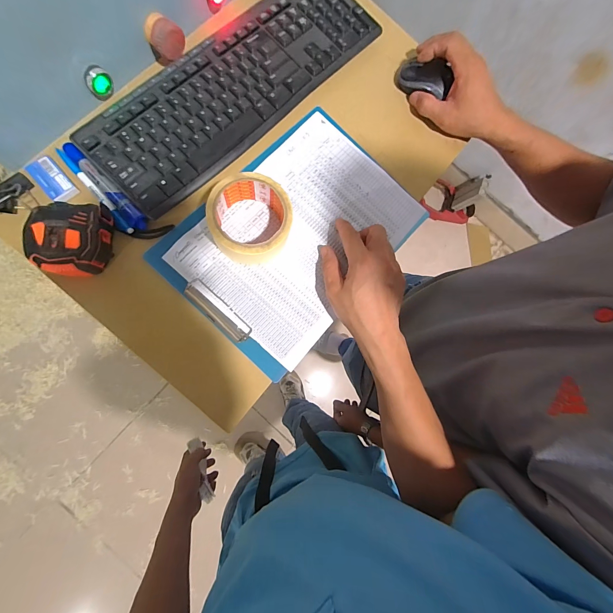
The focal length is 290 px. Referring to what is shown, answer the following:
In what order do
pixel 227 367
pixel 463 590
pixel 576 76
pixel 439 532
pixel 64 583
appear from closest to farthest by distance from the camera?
pixel 463 590
pixel 439 532
pixel 227 367
pixel 576 76
pixel 64 583

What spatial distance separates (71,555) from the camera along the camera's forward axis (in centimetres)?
125.4

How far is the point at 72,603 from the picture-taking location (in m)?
1.239

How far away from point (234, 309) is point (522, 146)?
0.465m

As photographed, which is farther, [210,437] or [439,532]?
[210,437]

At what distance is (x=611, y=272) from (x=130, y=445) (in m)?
1.638

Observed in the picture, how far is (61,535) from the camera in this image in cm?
125.9

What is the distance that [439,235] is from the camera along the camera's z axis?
1632 millimetres

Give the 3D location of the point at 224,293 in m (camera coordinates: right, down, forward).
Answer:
(-0.102, -0.017, 0.362)

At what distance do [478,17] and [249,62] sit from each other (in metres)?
1.147

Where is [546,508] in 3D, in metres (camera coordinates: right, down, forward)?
(0.212, 0.178, 0.266)

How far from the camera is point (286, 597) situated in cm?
25.6

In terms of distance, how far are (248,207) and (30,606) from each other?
197.9 centimetres

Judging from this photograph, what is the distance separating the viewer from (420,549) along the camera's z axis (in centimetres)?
24.7

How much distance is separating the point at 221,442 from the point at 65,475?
2.223 feet

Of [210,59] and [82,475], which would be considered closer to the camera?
[210,59]

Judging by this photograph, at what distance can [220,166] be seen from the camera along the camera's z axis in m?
0.371

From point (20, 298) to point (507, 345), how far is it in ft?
6.253

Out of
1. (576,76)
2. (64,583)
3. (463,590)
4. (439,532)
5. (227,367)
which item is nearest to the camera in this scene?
(463,590)

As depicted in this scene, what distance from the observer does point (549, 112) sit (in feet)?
3.761

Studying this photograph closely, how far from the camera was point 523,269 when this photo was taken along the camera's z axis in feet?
1.219

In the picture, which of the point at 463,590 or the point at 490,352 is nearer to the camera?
the point at 463,590

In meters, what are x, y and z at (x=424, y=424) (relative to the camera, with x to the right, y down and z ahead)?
(0.137, 0.137, 0.347)
